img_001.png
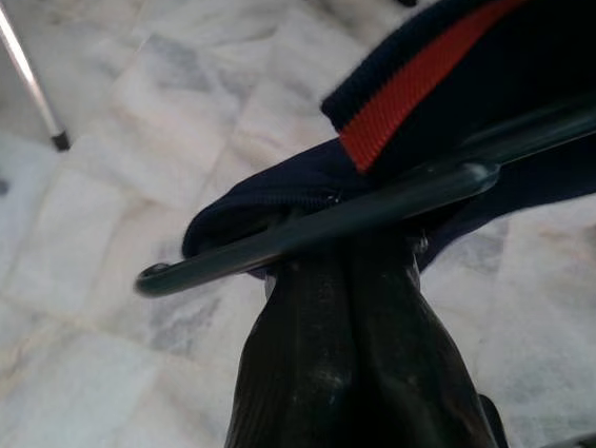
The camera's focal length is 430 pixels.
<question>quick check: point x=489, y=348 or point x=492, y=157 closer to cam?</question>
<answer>Point x=492, y=157 is nearer.</answer>
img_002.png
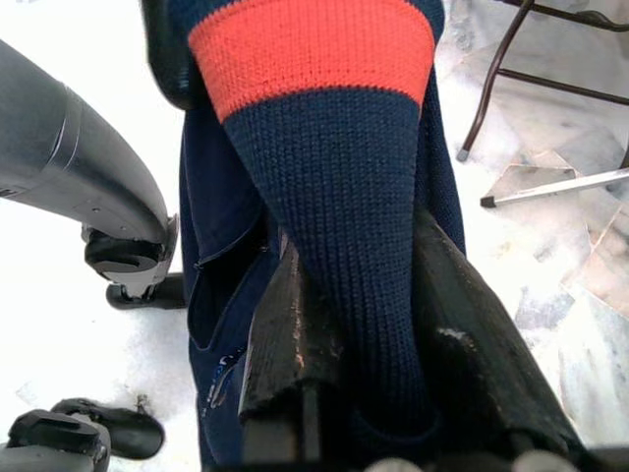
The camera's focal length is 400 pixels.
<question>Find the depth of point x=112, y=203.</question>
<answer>33.4 centimeters, roughly.</answer>
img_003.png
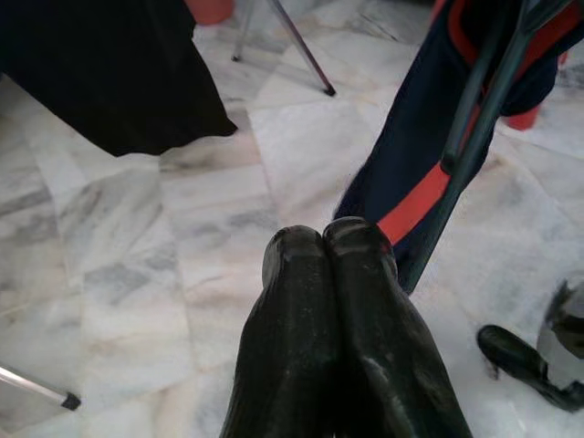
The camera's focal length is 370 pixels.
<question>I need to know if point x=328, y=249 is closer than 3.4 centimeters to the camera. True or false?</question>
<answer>False.</answer>
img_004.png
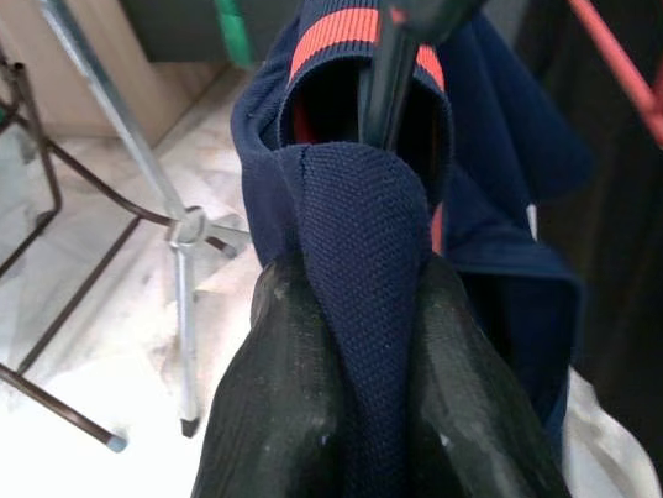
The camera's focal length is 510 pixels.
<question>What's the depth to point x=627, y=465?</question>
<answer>Close to 69.2 centimeters.</answer>
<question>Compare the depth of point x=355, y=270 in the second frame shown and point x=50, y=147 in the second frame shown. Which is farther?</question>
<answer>The more distant is point x=50, y=147 in the second frame shown.</answer>
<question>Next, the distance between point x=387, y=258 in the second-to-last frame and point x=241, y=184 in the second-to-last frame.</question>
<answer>Just about 92.8 centimeters.</answer>
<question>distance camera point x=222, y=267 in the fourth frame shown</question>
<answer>106.0 centimeters.</answer>
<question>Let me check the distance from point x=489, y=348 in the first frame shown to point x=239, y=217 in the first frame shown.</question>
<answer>77.0 centimeters or so.</answer>
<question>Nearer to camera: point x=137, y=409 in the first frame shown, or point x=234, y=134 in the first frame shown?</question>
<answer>That's point x=137, y=409 in the first frame shown.</answer>
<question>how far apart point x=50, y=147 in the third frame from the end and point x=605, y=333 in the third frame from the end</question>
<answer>Approximately 109.6 centimeters.</answer>
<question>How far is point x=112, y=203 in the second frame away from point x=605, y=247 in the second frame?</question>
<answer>approx 110.3 centimeters</answer>
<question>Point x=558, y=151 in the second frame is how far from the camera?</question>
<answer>102.5 centimeters or so.</answer>
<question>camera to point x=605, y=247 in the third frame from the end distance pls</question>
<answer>Estimated at 97.4 centimeters.</answer>
